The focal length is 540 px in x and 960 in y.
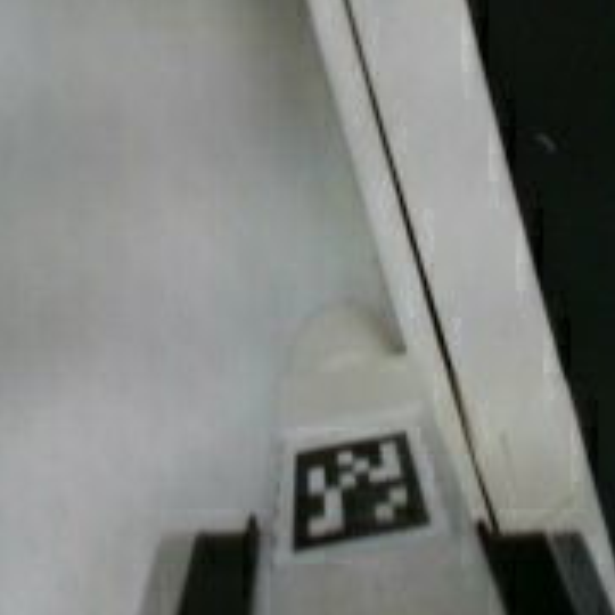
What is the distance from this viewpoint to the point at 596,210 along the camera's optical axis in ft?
0.455

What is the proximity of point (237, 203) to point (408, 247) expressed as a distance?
50 mm

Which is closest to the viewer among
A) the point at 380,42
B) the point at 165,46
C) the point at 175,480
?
the point at 380,42

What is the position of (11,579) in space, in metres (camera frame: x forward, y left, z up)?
(0.168, 0.089, -0.046)

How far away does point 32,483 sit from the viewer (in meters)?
0.162

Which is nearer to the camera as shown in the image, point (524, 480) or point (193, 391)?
point (524, 480)

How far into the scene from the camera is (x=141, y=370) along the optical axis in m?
0.154

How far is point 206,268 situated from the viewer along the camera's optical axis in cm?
14.8

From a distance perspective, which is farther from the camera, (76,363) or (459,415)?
(76,363)

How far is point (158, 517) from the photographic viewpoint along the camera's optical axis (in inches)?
6.35

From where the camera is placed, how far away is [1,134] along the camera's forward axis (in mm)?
146

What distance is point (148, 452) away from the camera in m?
0.158

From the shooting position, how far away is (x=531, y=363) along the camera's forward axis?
0.117 metres

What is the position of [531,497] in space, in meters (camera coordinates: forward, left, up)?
(0.123, -0.051, -0.024)

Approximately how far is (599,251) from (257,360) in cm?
9.3

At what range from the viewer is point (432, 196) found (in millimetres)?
113

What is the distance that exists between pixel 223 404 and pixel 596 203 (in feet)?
0.344

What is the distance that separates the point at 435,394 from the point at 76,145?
9.9 centimetres

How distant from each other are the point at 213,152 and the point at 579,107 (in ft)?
0.309

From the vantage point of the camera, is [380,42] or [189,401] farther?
[189,401]

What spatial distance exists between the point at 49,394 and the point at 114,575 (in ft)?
0.117

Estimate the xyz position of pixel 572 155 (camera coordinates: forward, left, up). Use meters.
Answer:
(0.137, -0.068, 0.022)

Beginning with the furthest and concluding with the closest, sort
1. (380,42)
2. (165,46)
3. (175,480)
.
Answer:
(175,480) → (165,46) → (380,42)
